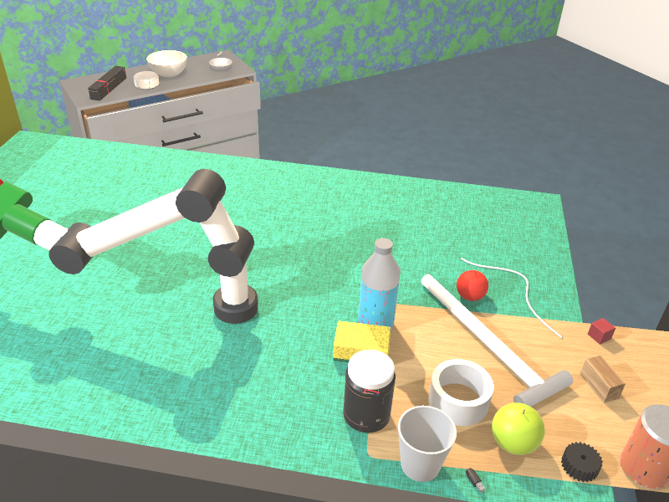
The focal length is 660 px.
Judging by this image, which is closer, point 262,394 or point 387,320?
point 262,394

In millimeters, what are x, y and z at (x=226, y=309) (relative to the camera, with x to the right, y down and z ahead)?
(-196, 107, 1198)

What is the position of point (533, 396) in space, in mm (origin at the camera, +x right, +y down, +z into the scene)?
(325, 237, 1075)

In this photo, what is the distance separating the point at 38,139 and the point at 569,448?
1468 millimetres

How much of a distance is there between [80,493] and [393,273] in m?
0.684

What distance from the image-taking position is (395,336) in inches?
47.46

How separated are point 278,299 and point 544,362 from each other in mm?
503

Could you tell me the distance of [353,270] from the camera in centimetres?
135.0

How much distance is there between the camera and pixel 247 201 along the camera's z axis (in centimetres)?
153.5

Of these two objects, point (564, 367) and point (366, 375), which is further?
point (564, 367)

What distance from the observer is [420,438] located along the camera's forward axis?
1004 millimetres

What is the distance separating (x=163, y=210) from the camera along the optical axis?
108.9cm

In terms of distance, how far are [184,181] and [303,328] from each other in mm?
573

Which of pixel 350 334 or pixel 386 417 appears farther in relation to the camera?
pixel 350 334

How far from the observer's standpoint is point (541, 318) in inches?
49.48

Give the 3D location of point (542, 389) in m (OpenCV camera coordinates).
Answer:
(0.342, 0.228, 1.086)

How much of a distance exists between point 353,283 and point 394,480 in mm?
444

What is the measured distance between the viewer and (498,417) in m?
1.001

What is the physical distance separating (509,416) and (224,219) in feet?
1.811

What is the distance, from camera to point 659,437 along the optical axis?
3.006 ft

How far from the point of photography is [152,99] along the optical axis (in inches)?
95.79
